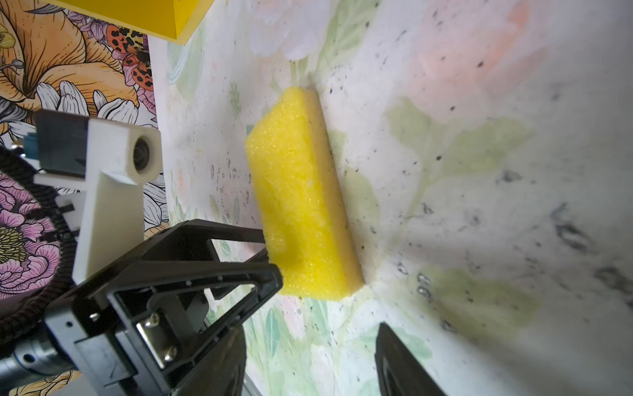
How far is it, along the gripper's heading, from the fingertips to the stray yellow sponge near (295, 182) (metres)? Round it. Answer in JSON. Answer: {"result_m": 0.07}
